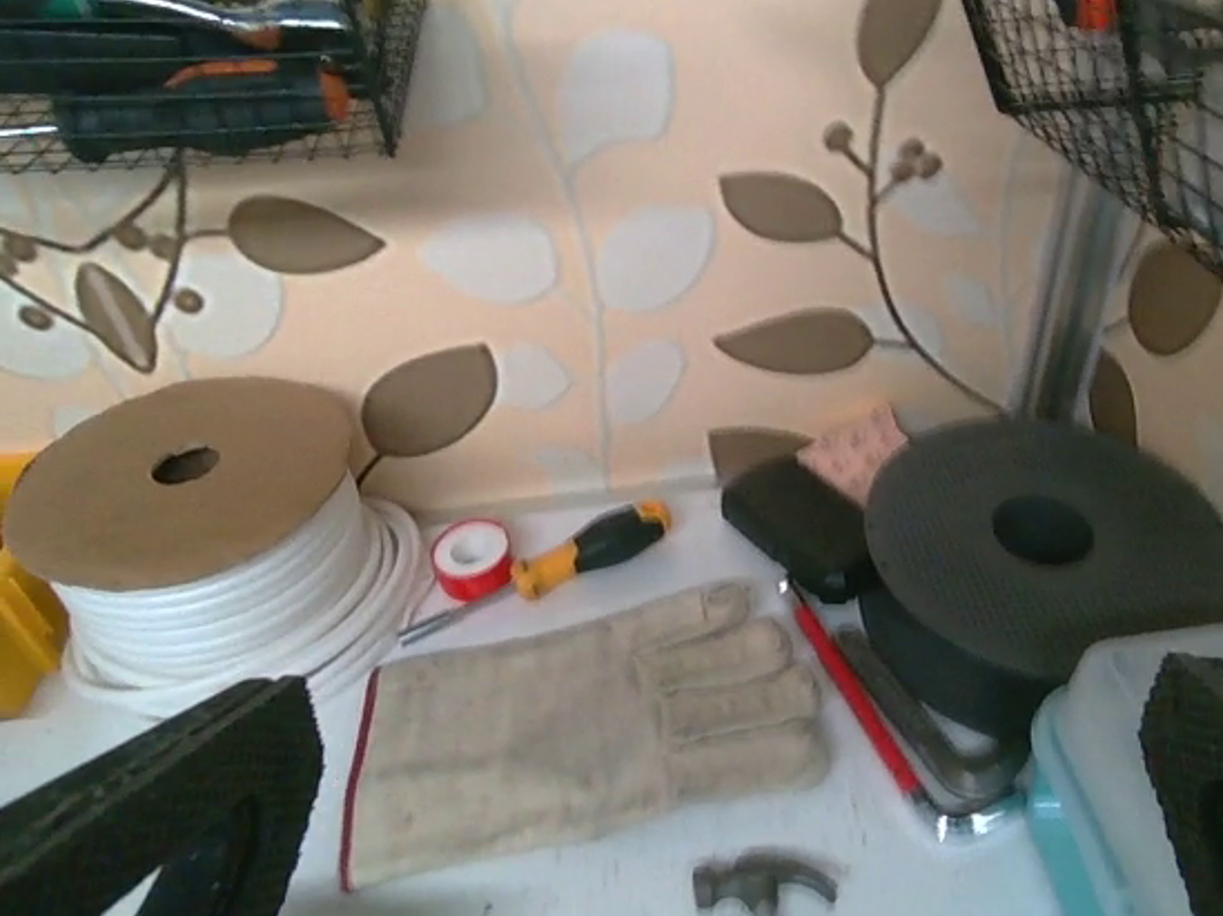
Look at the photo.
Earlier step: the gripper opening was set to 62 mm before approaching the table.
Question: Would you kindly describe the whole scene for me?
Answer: A white work surface stands against a wall with leaf-patterned wallpaper, and wire baskets hang above it. On the surface are a spool of white cord, a screwdriver, a small red-and-white roll, a work glove, a hammer head and a large dark round roll, among other things. Black gripper fingers show at the lower left and right edges.

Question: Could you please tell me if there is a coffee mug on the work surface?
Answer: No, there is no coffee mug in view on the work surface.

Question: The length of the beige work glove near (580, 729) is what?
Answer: 24.8 cm

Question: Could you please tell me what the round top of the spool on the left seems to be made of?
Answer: It seems to be made of brown cardboard.

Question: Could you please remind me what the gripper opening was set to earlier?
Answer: The gripper opening was set to 62 mm.

